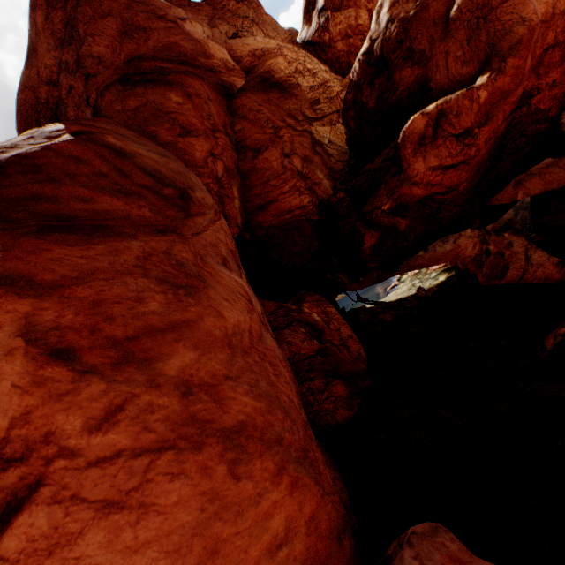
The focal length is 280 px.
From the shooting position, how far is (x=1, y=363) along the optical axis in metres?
5.27

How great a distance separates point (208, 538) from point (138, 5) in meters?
27.4

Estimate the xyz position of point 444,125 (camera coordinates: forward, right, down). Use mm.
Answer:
(11297, 6478, -6266)

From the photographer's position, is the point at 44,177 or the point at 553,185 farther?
the point at 553,185

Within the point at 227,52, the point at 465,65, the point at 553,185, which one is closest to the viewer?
the point at 465,65

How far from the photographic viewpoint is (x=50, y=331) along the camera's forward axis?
19.1 feet

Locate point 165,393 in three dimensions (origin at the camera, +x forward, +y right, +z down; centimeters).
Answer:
(624, -258, 245)

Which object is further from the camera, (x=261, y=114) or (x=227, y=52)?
(x=227, y=52)

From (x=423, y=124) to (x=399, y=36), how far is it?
4776 mm

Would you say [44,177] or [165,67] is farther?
[165,67]

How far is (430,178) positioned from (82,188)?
13.0 m

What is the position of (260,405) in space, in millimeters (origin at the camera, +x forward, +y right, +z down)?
(6969, -534, 3038)

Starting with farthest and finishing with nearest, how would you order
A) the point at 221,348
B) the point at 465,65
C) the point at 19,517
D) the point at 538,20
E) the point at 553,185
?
the point at 553,185, the point at 465,65, the point at 538,20, the point at 221,348, the point at 19,517

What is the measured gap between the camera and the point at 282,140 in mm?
18000

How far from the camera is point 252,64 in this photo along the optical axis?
1945cm

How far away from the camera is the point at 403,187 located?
501 inches

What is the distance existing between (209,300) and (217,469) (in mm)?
4024

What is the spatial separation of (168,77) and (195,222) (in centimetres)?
1073

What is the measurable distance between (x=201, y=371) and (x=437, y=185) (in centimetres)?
1218

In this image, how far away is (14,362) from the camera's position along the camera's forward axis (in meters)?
5.33

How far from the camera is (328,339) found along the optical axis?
14984mm

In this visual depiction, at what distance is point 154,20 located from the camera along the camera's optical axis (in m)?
17.1

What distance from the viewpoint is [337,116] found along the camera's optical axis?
21.7 m
